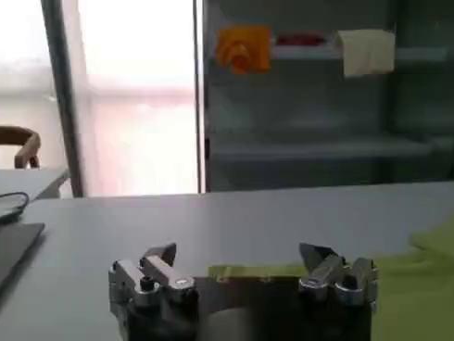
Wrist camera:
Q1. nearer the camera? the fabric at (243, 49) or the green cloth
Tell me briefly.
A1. The green cloth, by the look of it.

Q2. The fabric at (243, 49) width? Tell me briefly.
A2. roughly 182mm

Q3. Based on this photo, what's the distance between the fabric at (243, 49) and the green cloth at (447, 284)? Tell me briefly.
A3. Around 878mm.

